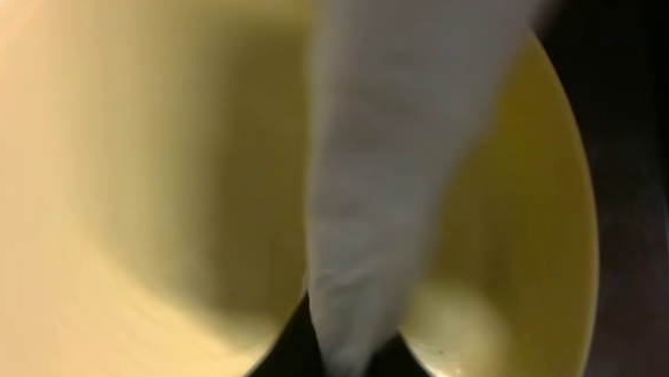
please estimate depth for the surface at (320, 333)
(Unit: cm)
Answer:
7.2 centimeters.
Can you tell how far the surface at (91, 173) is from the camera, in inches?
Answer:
4.1 inches.
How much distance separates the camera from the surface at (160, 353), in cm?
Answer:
10.7 centimeters.
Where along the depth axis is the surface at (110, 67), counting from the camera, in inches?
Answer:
4.0 inches.
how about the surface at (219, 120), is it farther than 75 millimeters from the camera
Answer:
Yes.
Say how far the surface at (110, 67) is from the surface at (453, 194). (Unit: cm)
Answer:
10.1 centimeters.
